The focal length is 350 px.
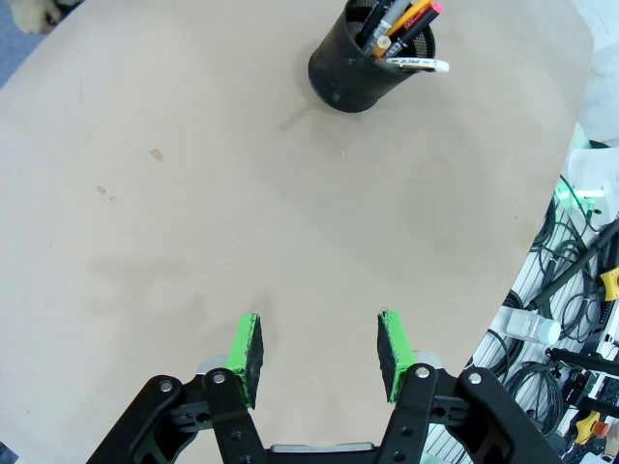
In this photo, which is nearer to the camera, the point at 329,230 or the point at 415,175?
the point at 329,230

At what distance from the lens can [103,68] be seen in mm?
259

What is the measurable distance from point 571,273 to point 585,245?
11.6 centimetres

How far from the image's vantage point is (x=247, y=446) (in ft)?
0.259

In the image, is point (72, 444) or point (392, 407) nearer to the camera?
point (72, 444)

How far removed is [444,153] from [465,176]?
39 mm

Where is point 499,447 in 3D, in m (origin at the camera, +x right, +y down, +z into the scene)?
(0.056, 0.062, 0.078)

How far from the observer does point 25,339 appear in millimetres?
241

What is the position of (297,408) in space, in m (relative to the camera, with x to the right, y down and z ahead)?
(-0.011, 0.170, 0.318)

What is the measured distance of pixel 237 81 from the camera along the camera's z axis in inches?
11.66

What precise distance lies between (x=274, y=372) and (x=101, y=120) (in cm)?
28.1

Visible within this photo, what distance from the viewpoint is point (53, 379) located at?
0.249 m

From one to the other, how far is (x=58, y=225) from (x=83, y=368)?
0.433ft

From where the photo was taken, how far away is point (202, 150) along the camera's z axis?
289mm

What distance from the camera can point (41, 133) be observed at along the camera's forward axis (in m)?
0.244

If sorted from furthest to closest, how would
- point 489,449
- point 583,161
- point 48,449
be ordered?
point 583,161 → point 48,449 → point 489,449

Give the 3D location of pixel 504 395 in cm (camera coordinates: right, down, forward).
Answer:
(6.2, 5.1, 9.2)

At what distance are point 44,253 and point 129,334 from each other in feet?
0.352

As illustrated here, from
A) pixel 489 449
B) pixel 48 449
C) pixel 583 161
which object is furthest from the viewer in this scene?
pixel 583 161

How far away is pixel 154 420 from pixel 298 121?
281mm

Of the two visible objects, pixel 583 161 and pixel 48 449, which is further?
pixel 583 161

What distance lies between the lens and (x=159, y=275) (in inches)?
11.06

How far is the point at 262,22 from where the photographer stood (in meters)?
0.301
